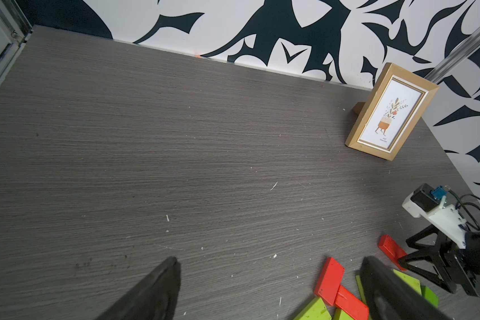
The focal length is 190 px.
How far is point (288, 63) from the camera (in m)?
0.586
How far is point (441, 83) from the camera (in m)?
0.711
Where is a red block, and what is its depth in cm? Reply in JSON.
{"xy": [327, 287], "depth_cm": 29.7}
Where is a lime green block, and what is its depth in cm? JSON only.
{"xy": [313, 318], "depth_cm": 27.1}
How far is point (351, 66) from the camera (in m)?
0.647
